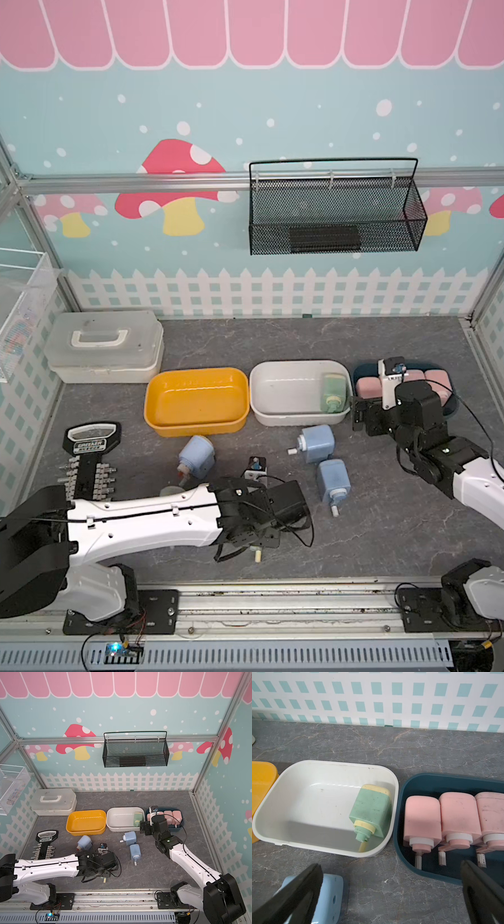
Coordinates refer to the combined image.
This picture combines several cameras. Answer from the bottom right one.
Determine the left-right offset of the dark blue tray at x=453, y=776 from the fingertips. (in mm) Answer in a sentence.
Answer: In the left-right direction, the dark blue tray at x=453, y=776 is displaced from the claw by 116 mm to the right.
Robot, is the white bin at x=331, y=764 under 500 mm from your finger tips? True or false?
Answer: True
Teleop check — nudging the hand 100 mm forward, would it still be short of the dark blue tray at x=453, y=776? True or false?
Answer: True
